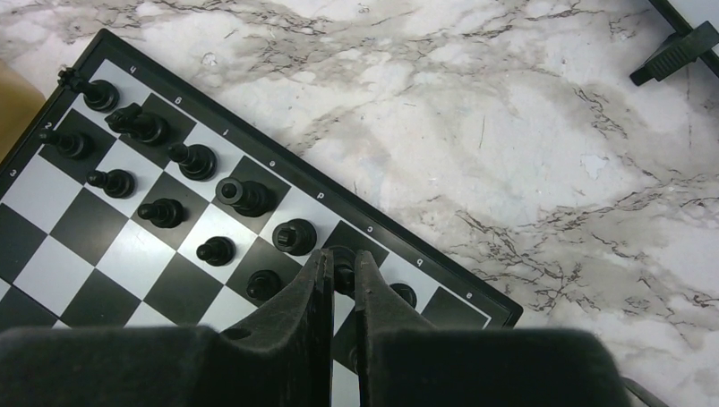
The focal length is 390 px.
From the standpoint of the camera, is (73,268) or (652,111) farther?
(652,111)

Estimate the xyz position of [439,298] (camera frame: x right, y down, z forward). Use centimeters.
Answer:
(4.2, 5.0, 20.5)

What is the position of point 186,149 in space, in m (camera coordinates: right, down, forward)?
(-0.081, -0.025, 0.183)

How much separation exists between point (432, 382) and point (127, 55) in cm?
25.0

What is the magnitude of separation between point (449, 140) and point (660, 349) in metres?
0.171

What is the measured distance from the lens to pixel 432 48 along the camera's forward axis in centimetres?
23.5

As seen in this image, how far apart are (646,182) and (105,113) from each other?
31.4 cm

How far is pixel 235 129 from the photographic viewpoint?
212 mm

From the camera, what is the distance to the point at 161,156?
21.0cm

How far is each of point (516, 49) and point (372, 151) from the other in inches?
4.25

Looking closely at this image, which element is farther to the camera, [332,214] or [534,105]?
[534,105]

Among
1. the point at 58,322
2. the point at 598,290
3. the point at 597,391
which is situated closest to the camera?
the point at 597,391

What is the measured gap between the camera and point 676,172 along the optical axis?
9.04 inches

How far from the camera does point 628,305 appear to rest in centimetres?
22.2

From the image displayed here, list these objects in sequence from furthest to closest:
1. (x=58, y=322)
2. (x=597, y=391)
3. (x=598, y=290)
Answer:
(x=598, y=290) → (x=58, y=322) → (x=597, y=391)

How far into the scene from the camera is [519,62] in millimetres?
235

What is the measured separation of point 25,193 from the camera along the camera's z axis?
0.208 m

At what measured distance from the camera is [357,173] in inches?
8.96

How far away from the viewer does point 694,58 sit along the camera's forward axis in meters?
0.205

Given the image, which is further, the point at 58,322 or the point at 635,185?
the point at 635,185

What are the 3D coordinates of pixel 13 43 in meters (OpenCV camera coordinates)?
(-0.208, -0.096, 0.233)

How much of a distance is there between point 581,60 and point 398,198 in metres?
0.141
